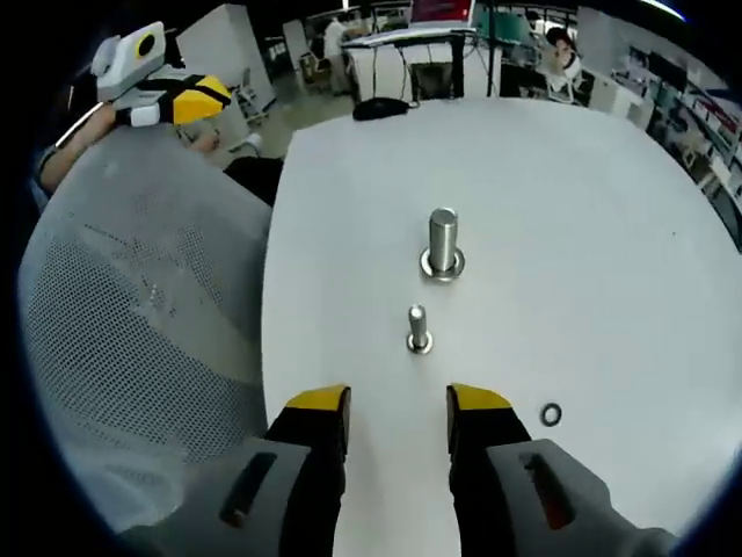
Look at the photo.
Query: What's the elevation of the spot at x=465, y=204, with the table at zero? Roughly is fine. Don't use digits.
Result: Zero millimetres.
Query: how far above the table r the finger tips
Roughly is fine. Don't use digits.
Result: Forty-one millimetres.
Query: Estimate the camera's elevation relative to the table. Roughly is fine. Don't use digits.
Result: One hundred seventy-nine millimetres.
